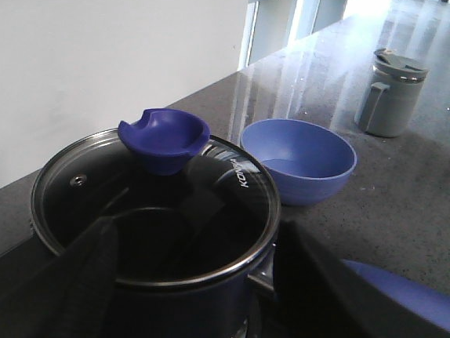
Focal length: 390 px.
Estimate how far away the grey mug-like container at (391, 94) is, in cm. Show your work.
Actual size ≈ 13.9 cm
Edges: (375, 134), (402, 57)
Apparent size = √((402 - 375)² + (134 - 57)²) = 82 px
Distance from the camera = focal length × actual size / apparent size = 390 × 13.9 / 82 = 66.1 cm
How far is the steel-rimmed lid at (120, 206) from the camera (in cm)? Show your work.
Actual size ≈ 15.5 cm
Edges: (32, 200), (278, 218)
Apparent size = √((278 - 32)² + (218 - 200)²) = 247 px
Distance from the camera = focal length × actual size / apparent size = 390 × 15.5 / 247 = 24.5 cm
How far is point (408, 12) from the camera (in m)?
1.657
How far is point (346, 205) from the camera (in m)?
0.507
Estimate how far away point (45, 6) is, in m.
0.443
